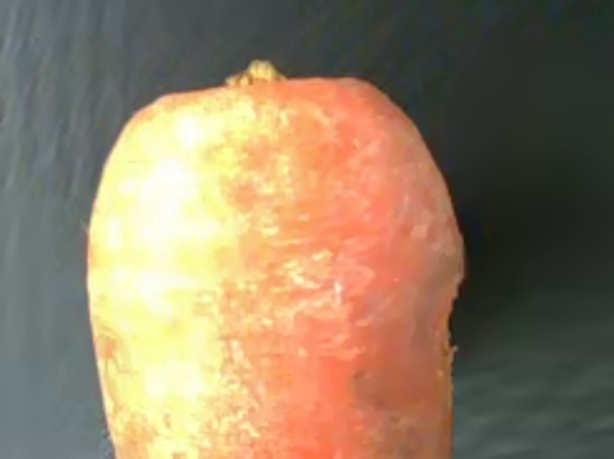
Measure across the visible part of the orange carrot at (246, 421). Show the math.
Physical size ≈ 3.1 cm
Opposite edges: (109, 421), (449, 421)
Size in pixels = 449 − 109 = 340 px
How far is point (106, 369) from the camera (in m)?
0.07
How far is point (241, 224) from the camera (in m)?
0.06
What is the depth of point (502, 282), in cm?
11.7
